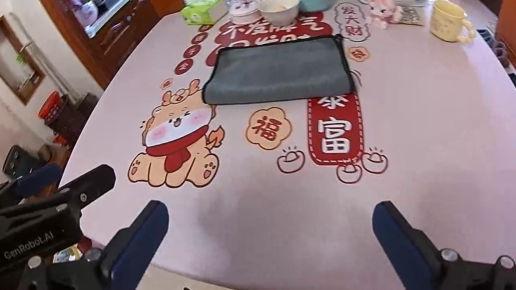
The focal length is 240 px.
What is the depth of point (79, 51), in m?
1.069
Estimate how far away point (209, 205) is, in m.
0.361
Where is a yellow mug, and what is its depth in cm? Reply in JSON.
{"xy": [449, 16], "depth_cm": 41.3}
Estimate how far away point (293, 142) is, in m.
0.397
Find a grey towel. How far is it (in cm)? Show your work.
Location: (303, 68)
Edges: (210, 77), (347, 64)
Size in pixels = sqrt((347 - 210)^2 + (77 - 64)^2) = 138 px
Real size: about 29.2 cm
Depth = focal length * real size / size in pixels = 240 * 29.2 / 138 = 50.8 cm
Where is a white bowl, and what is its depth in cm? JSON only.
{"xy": [279, 9], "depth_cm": 61.1}
